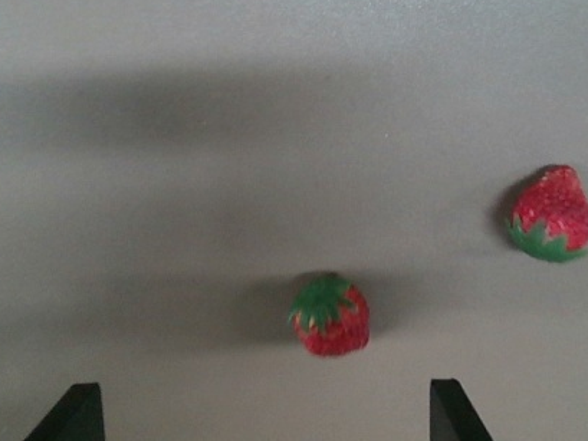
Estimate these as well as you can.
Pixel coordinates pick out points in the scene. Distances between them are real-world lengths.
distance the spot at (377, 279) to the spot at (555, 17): 12.3 centimeters
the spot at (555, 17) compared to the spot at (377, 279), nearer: the spot at (555, 17)
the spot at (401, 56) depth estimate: 20.5 centimeters
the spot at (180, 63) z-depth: 20.7 centimeters
